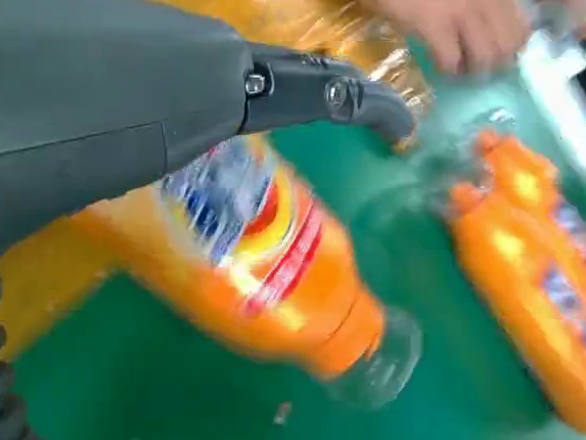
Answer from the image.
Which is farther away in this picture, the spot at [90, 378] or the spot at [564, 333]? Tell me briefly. The spot at [564, 333] is further.
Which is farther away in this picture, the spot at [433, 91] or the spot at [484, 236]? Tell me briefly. The spot at [433, 91] is further.
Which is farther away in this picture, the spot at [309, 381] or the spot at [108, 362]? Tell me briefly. The spot at [309, 381] is further.
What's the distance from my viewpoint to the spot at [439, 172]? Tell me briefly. About 439 mm.
